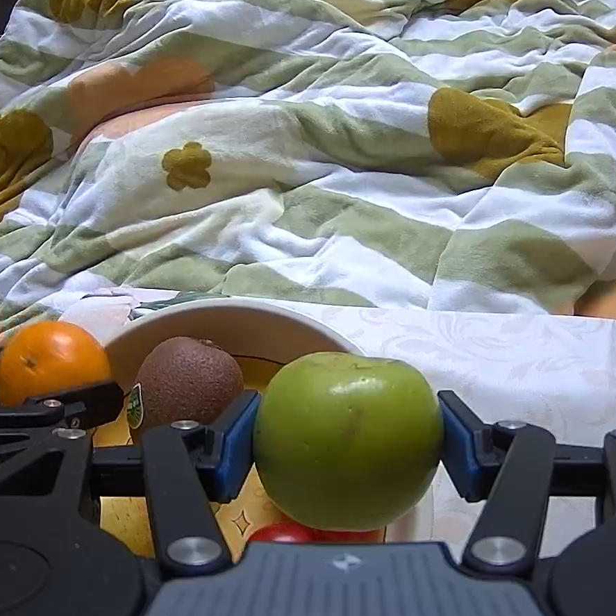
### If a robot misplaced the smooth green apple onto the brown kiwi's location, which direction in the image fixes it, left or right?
Right.

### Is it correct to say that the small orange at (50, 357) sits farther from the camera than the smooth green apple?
Yes.

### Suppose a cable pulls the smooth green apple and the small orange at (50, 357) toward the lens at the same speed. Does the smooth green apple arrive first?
Yes.

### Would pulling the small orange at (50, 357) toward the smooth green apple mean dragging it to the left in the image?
No.

